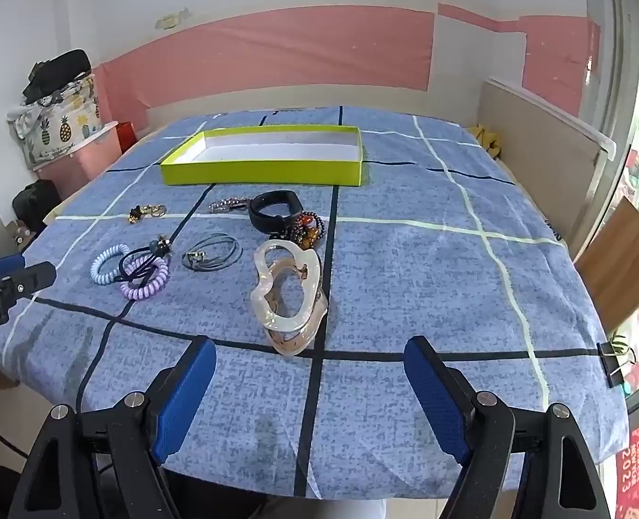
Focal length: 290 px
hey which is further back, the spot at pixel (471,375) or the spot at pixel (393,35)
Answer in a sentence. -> Comparing the spot at pixel (471,375) with the spot at pixel (393,35), the object at greater depth is the spot at pixel (393,35).
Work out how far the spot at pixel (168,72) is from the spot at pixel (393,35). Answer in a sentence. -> The distance from the spot at pixel (168,72) to the spot at pixel (393,35) is 1315 millimeters.
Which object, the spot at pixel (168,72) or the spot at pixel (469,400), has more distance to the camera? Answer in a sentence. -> Depth comparison of the spot at pixel (168,72) and the spot at pixel (469,400): the farther is the spot at pixel (168,72).
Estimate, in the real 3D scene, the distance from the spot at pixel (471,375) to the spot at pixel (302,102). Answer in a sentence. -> The spot at pixel (471,375) and the spot at pixel (302,102) are 1587 millimeters apart.
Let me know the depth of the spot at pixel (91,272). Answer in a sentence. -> The spot at pixel (91,272) lies at roughly 234 millimeters from the camera.
